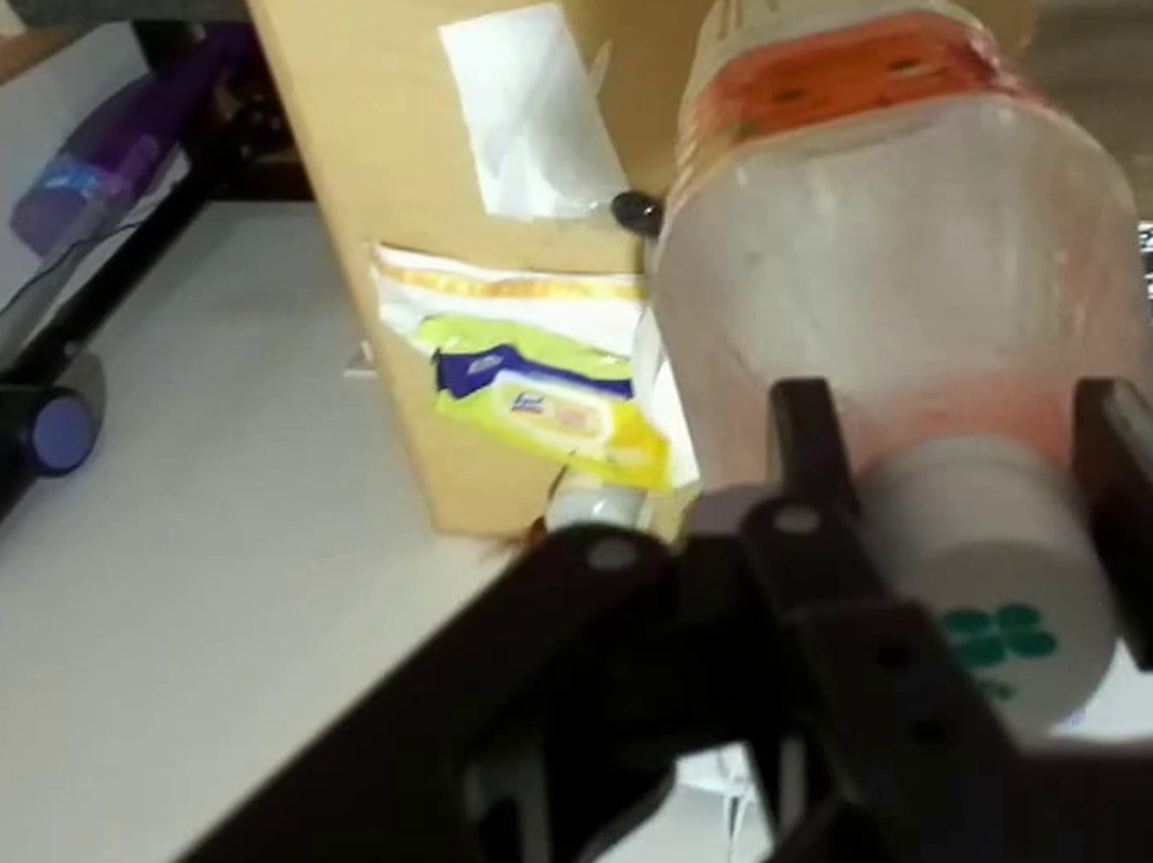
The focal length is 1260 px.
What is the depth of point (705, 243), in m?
0.19
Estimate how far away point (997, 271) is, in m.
0.18
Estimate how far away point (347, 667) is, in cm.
114.4
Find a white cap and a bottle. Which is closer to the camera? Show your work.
White cap: pixel (976, 509), depth ≈ 14.8 cm
Bottle: pixel (900, 242), depth ≈ 18.1 cm
Comparison: 14.8 < 18.1
Answer: white cap
